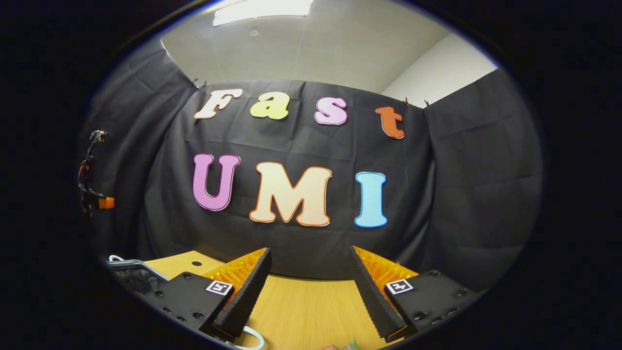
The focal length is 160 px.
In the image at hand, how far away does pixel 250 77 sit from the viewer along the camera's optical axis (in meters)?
1.804

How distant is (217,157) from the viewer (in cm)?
67.6

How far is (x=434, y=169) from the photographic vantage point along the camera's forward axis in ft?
2.647

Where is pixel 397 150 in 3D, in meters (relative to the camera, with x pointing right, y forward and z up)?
(0.517, 0.816, 0.191)

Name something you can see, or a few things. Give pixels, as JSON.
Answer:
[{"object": "wooden worktop", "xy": [301, 310]}]

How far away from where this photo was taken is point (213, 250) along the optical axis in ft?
1.888

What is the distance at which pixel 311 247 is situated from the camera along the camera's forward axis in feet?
2.086

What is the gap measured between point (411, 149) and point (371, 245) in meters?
0.692

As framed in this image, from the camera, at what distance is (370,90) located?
1994mm

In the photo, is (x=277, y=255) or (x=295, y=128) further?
(x=295, y=128)

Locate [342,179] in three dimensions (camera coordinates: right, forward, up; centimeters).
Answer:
(15.2, 74.2, -0.3)

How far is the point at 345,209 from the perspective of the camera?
700 millimetres

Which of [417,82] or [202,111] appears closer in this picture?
[202,111]

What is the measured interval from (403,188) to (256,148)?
2.688ft

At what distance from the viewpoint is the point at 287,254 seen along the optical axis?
2.032 ft

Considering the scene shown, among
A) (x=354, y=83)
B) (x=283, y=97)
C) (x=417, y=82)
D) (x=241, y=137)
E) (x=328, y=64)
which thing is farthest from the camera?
(x=354, y=83)

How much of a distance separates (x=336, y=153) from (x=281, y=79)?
74.3cm

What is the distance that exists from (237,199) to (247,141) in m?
0.331
